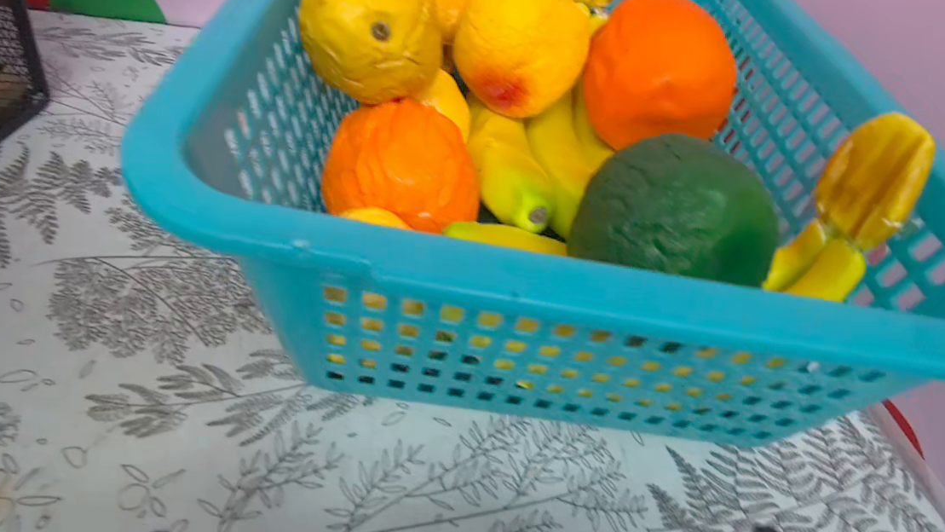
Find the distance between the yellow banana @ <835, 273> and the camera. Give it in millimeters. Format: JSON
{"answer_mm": 211}

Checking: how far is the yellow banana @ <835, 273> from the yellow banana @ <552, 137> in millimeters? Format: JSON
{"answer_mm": 139}

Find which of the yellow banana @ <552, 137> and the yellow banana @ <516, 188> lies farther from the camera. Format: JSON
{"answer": "yellow banana @ <552, 137>"}

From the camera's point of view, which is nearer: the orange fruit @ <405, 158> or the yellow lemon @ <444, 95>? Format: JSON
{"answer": "orange fruit"}

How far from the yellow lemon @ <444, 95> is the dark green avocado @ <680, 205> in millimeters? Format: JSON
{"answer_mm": 132}

